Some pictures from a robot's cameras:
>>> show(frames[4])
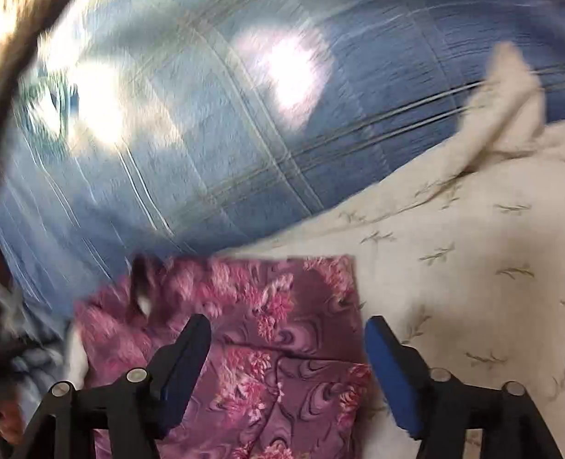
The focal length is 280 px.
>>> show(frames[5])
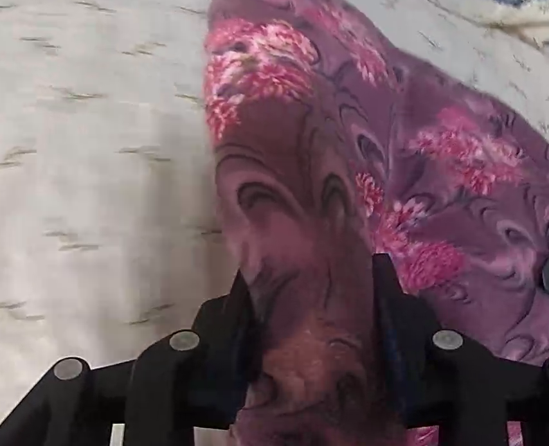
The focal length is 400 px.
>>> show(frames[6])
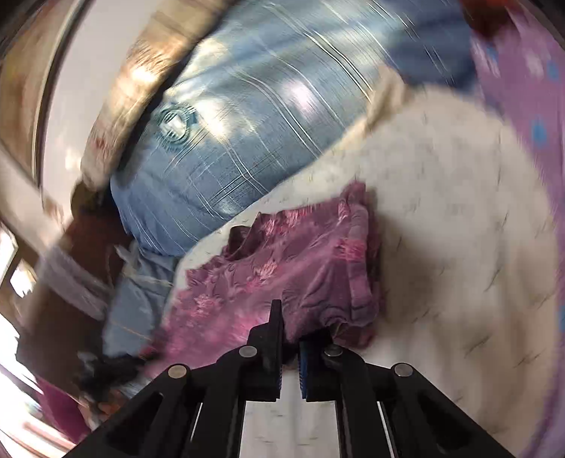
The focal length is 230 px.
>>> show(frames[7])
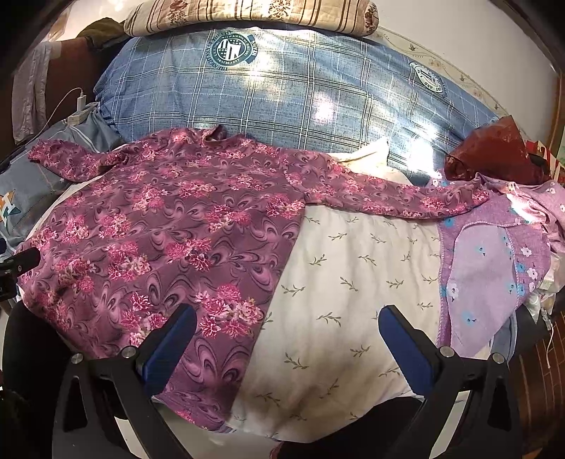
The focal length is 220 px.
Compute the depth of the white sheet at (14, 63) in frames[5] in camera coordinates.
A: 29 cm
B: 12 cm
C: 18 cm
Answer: C: 18 cm
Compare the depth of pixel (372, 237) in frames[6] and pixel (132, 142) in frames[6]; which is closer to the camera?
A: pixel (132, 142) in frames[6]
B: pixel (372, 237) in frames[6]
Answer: B: pixel (372, 237) in frames[6]
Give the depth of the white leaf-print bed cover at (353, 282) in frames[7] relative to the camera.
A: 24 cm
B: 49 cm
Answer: A: 24 cm
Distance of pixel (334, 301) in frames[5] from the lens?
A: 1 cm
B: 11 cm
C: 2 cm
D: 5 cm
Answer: B: 11 cm
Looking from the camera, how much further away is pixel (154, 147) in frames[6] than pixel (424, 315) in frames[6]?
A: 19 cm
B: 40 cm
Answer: B: 40 cm
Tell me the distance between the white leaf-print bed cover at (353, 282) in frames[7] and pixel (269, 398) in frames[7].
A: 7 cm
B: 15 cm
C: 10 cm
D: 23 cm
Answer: B: 15 cm
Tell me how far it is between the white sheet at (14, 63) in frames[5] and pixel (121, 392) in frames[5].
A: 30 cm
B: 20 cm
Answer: B: 20 cm
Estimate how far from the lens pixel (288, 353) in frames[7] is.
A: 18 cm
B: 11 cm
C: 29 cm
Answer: A: 18 cm
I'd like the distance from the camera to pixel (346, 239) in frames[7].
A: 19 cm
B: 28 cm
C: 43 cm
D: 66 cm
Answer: B: 28 cm
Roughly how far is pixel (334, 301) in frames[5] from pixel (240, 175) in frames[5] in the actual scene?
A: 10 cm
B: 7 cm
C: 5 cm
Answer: C: 5 cm
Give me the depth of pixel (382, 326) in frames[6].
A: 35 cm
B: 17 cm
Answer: B: 17 cm
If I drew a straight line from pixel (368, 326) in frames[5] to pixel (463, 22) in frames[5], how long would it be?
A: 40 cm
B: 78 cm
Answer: A: 40 cm
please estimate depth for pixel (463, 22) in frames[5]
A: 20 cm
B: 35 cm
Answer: B: 35 cm
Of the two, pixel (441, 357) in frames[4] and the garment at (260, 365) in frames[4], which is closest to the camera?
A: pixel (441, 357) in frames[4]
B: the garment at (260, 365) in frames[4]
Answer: A: pixel (441, 357) in frames[4]
